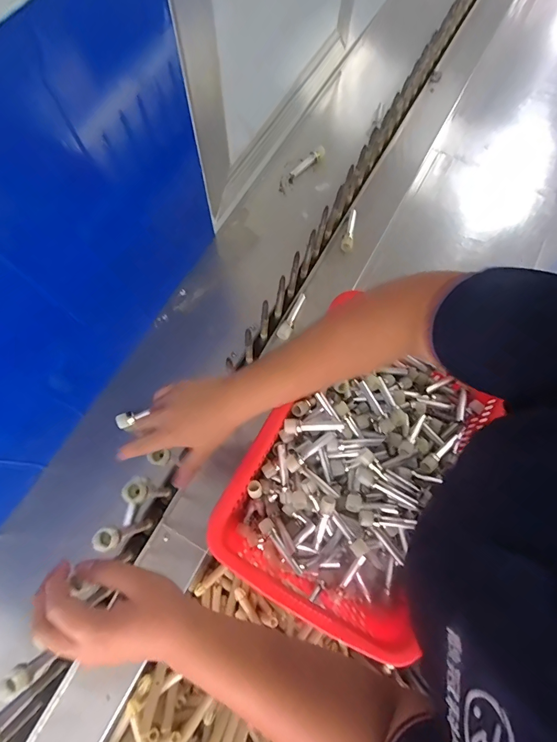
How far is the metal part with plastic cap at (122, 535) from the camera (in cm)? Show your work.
Edges: (91, 544), (153, 524)
Actual size ≈ 8.6 cm
Size in the image = √((153 - 91)² + (544 - 524)²) = 65 px
Focal length ≈ 380 px
Distance = focal length × actual size / size in the image = 380 × 8.6 / 65 = 50.3 cm
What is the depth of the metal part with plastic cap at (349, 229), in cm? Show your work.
Edges: (352, 209), (345, 253)
Actual size ≈ 9.0 cm
Size in the image = √((352 - 345)² + (253 - 209)²) = 45 px
Distance = focal length × actual size / size in the image = 380 × 9.0 / 45 = 76.0 cm
